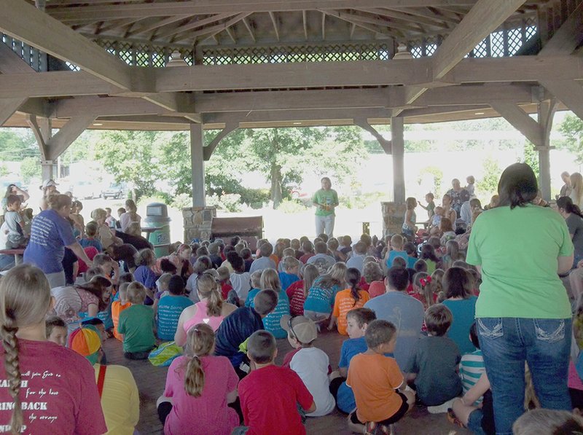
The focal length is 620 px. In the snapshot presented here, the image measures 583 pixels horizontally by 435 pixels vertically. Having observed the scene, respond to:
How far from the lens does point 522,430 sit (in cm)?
165

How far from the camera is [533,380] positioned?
2.66 meters

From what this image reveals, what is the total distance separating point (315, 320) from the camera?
6043 millimetres

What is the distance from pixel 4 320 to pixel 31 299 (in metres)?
0.09

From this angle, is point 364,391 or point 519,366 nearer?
point 519,366

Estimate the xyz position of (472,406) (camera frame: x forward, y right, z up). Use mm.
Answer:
(3701, 1079, -1124)

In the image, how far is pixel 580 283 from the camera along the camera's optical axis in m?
5.60

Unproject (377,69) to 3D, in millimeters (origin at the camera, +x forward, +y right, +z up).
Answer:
(7719, 1073, 1838)

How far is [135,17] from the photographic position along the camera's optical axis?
24.6ft

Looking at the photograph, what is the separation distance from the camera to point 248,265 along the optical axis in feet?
24.8

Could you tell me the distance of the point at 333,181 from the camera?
30812mm

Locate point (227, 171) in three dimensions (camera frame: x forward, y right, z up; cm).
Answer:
(2875, -298, 212)

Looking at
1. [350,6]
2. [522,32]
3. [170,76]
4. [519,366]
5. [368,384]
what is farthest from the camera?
[522,32]

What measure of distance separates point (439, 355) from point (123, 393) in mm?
1967

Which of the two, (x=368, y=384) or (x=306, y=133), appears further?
(x=306, y=133)

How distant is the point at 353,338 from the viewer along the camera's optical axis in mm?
4129

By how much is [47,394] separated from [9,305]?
271 mm

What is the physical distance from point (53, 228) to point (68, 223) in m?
0.17

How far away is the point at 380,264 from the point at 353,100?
440 cm

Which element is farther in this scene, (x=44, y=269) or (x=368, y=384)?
(x=44, y=269)

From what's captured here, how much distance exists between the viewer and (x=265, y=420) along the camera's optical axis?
3184 millimetres

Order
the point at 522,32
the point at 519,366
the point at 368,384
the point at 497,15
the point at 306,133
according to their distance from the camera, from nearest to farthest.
the point at 519,366 → the point at 368,384 → the point at 497,15 → the point at 522,32 → the point at 306,133

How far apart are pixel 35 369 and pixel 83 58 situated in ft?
15.3
